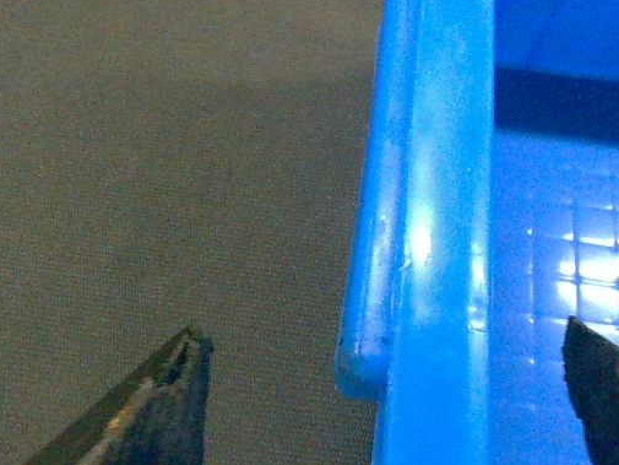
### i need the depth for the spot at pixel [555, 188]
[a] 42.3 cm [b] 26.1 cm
[b] 26.1 cm

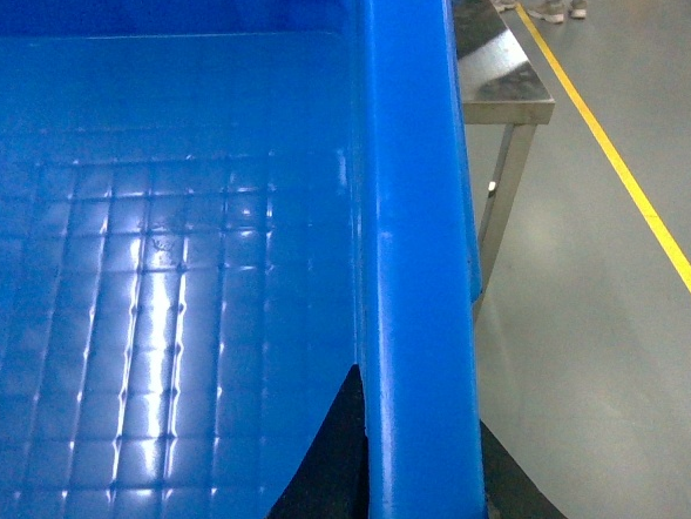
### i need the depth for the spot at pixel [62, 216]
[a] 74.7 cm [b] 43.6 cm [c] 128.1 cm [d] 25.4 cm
[d] 25.4 cm

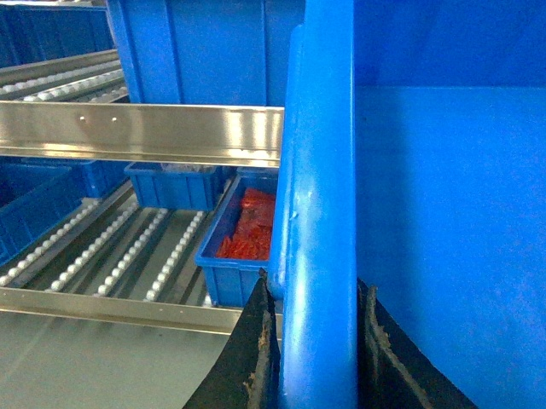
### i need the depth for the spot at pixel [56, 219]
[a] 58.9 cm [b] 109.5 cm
[b] 109.5 cm

